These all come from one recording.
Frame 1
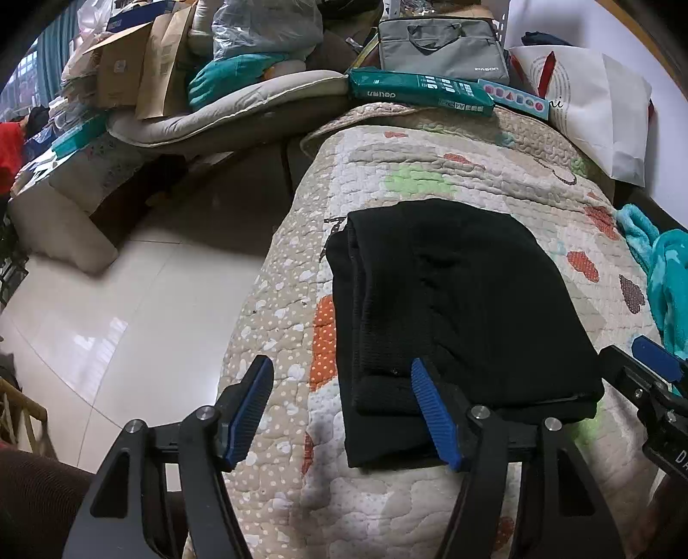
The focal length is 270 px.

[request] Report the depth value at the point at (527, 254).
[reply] 6.0 inches.
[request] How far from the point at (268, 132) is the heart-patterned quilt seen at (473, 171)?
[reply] 15.7 inches.
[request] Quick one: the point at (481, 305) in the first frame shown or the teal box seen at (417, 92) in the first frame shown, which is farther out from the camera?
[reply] The teal box seen at (417, 92) in the first frame shown.
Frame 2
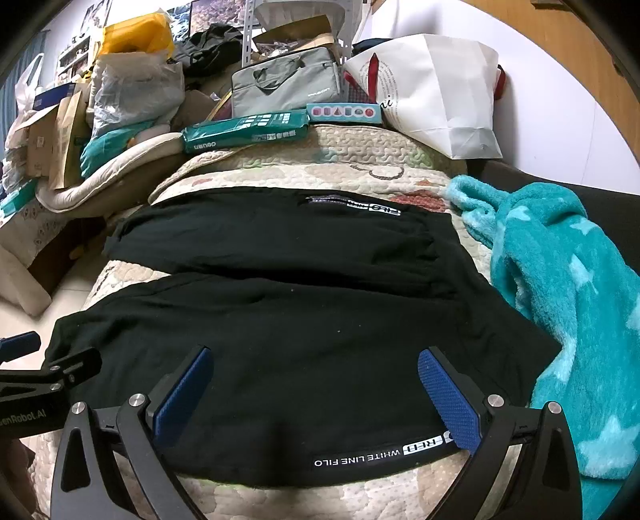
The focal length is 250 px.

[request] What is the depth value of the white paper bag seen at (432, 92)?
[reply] 15.3 inches.
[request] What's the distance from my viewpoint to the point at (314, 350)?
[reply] 7.0 inches.
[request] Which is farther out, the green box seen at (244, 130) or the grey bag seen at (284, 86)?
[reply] The grey bag.
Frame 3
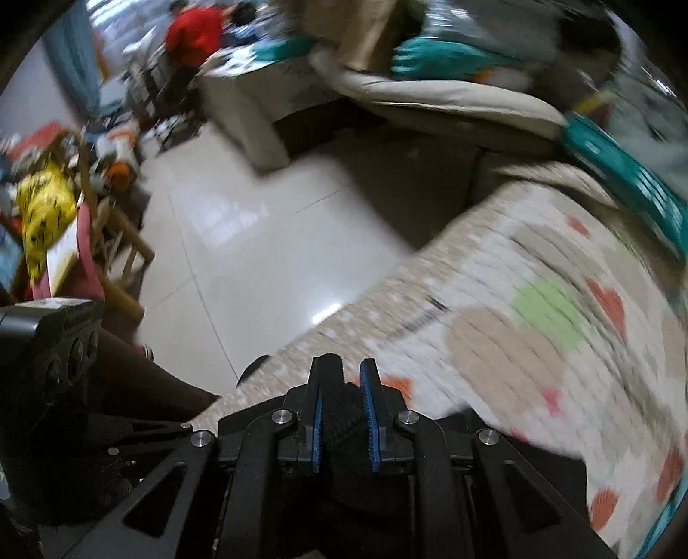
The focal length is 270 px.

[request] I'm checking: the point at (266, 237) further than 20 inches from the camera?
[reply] Yes.
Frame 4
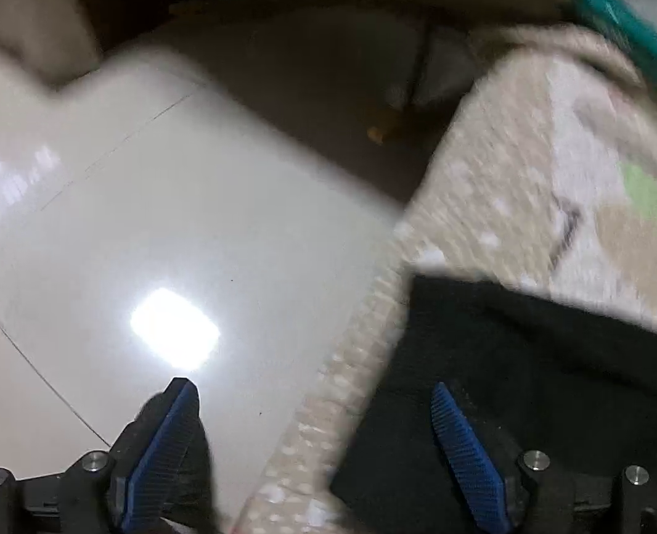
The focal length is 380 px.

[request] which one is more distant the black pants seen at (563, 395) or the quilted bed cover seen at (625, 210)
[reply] The quilted bed cover.
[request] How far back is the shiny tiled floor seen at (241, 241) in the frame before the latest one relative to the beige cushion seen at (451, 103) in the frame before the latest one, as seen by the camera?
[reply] 17.4 inches.
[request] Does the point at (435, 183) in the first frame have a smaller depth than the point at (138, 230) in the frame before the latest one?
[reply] Yes.
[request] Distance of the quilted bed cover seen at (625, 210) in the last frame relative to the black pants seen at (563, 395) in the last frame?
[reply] 7.3 inches.
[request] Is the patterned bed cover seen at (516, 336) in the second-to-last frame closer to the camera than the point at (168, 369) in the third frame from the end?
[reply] No.
